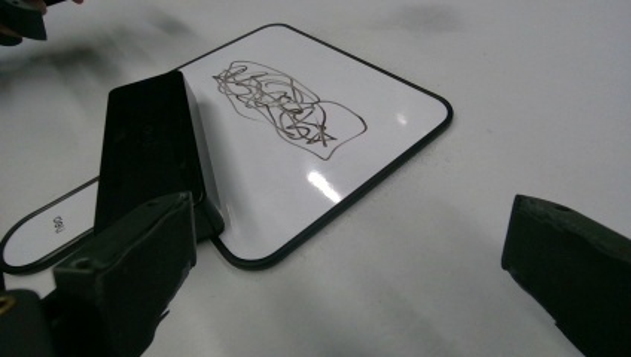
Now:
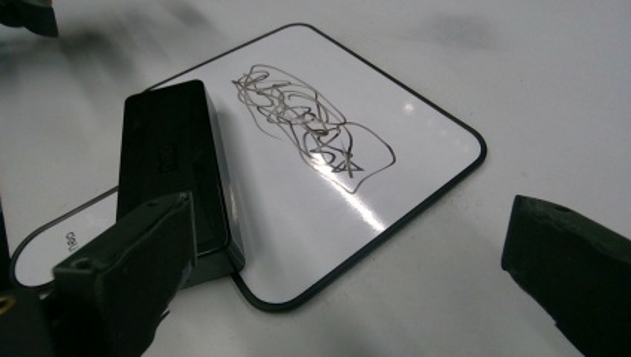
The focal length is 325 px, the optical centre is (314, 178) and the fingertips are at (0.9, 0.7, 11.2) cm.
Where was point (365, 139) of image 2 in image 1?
[338, 113]
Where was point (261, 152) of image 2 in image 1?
[239, 132]
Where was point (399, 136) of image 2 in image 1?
[370, 108]
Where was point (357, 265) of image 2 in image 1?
[333, 222]
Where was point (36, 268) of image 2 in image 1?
[23, 250]
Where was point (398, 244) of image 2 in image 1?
[371, 201]
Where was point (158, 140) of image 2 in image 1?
[138, 121]
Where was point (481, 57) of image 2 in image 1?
[447, 37]
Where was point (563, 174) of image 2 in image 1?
[528, 128]
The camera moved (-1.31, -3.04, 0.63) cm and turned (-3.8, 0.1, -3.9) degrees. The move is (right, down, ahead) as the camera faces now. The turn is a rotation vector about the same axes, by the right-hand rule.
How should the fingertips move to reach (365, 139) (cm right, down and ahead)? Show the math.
Same point in image 1: (338, 113)
Lens distortion: small
With the camera's turn undone = (338, 113) rotated by (3.8, -0.1, 3.9) degrees = (343, 92)
Disparity in y = 92 − 139 = -47 px
Pixels from centre = 92 − 178 = -86 px
Depth = (focal length × move down − pixels from centre × move ahead) ÷ disparity = (325 × (-3.04) − (-86) × 0.63) ÷ (-47) = (-988 − (-54.18)) ÷ (-47) = -933.82 ÷ (-47) = 19.9 cm
Right of the camera = (x − centre x) × depth ÷ focal length = (365 − 314) × 19.9 ÷ 325 = 3.1 cm
Down from the camera = (y − centre y) × depth ÷ focal length = (139 − 178) × 19.9 ÷ 325 = -2.4 cm
From the fingertips = (right, down, depth) − fingertips = (3.1, -2.4, 19.9) − (0.9, 0.7, 11.2) = (2.2, -3.1, 8.7) cm
Would closing now pinch that exact spot? no
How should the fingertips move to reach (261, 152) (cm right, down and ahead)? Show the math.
Same point in image 1: (239, 132)
Lens distortion: small
With the camera's turn undone = (239, 132) rotated by (3.8, -0.1, 3.9) degrees = (242, 105)
Disparity in y = 105 − 152 = -47 px
Pixels from centre = 105 − 178 = -73 px
Depth = (focal length × move down − pixels from centre × move ahead) ÷ disparity = (325 × (-3.04) − (-73) × 0.63) ÷ (-47) = (-988 − (-45.99)) ÷ (-47) = -942.01 ÷ (-47) = 20.0 cm
Right of the camera = (x − centre x) × depth ÷ focal length = (261 − 314) × 20.0 ÷ 325 = -3.3 cm
Down from the camera = (y − centre y) × depth ÷ focal length = (152 − 178) × 20.0 ÷ 325 = -1.6 cm
From the fingertips = (right, down, depth) − fingertips = (-3.3, -1.6, 20.0) − (0.9, 0.7, 11.2) = (-4.2, -2.3, 8.8) cm
Would closing now pinch that exact spot? no
